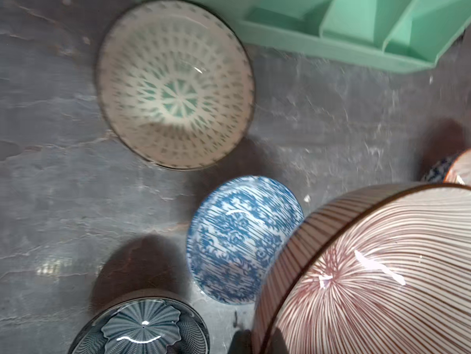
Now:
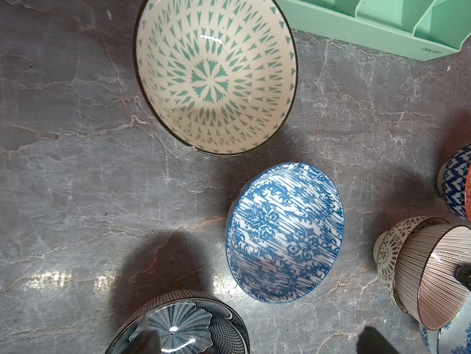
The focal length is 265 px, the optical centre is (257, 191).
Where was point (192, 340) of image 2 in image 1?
[163, 333]
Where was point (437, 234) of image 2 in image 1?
moved
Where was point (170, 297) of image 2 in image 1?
[135, 294]
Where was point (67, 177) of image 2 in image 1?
[48, 184]
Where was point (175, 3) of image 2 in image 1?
[138, 33]
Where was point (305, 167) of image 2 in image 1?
[265, 180]
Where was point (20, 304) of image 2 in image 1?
[8, 294]
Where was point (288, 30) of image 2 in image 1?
[245, 55]
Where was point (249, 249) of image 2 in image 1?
[217, 253]
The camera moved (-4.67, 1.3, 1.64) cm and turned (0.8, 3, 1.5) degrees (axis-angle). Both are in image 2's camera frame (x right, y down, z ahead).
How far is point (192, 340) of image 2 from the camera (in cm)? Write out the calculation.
In image 1: (163, 333)
Lens distortion: small, but non-square pixels can throw off triangulation
Depth ~ 24.9 cm
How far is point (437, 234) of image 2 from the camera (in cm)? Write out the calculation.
In image 1: it moved, so can't triangulate
Depth ~ 29.0 cm
